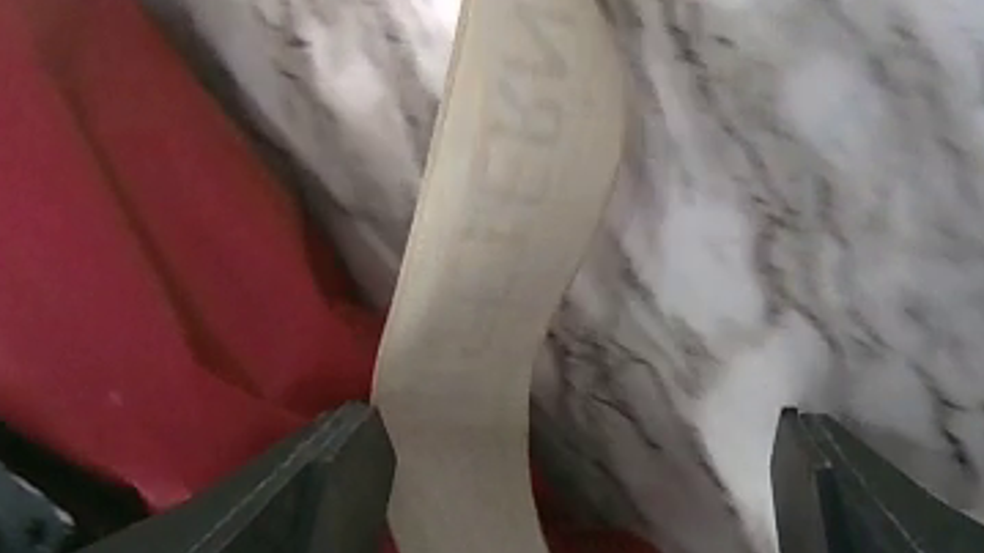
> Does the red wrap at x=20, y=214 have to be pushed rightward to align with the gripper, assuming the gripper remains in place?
yes
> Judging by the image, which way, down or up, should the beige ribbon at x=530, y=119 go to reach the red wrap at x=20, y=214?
down
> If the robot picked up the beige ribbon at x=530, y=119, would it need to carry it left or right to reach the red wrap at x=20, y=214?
left
